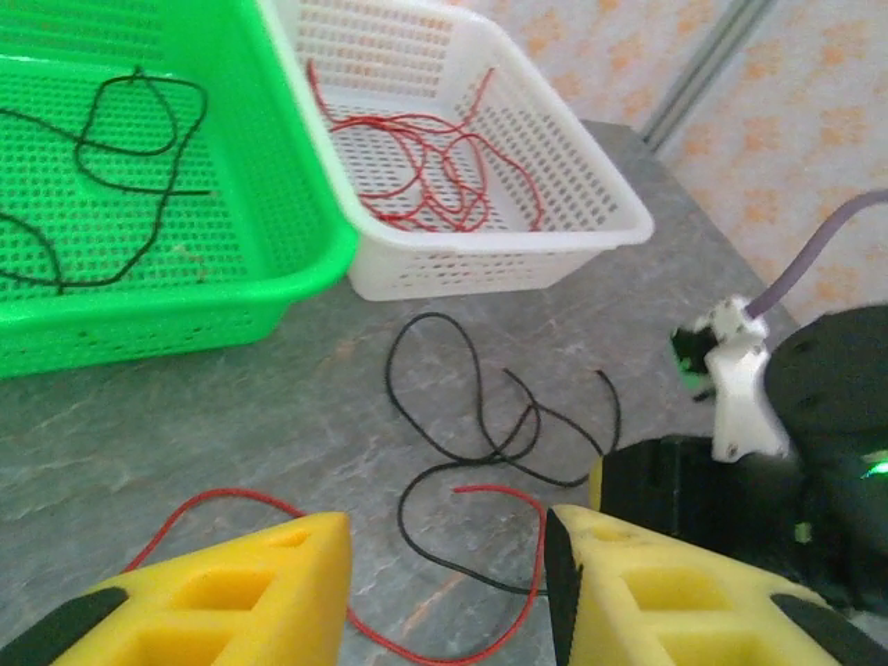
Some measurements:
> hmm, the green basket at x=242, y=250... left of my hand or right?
left
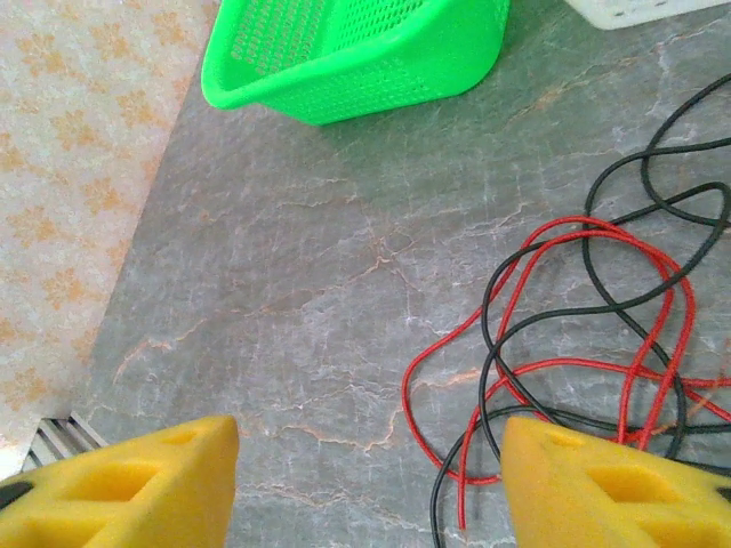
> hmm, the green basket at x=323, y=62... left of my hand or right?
left
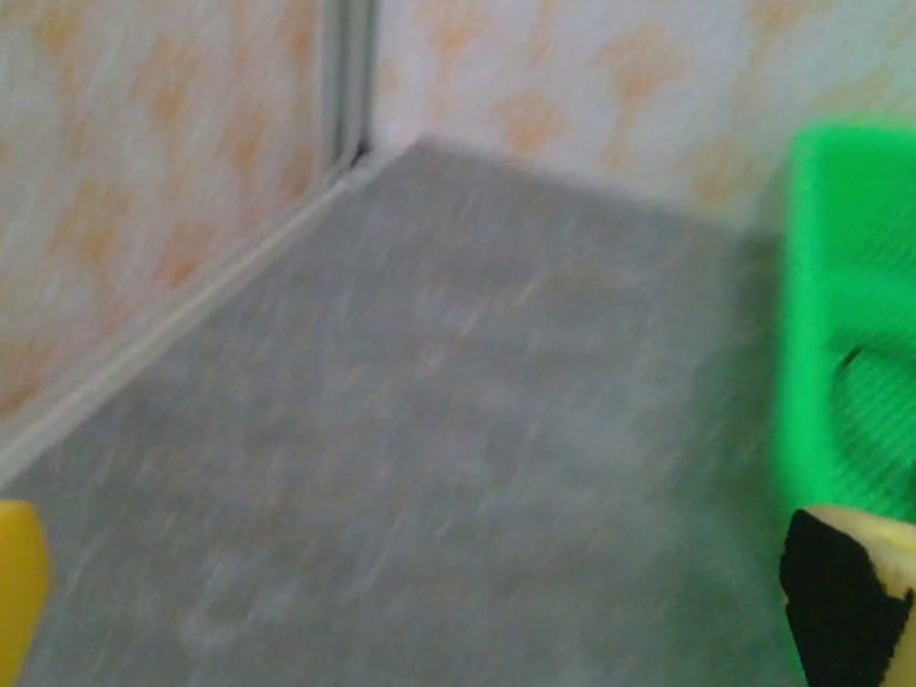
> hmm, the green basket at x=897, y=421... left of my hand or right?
right
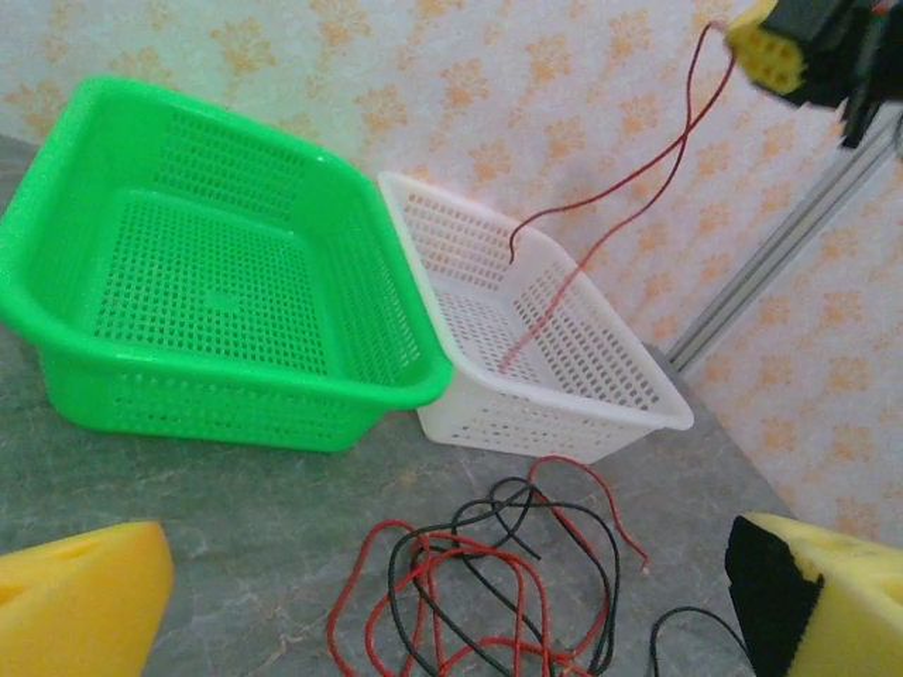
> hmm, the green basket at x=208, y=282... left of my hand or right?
left
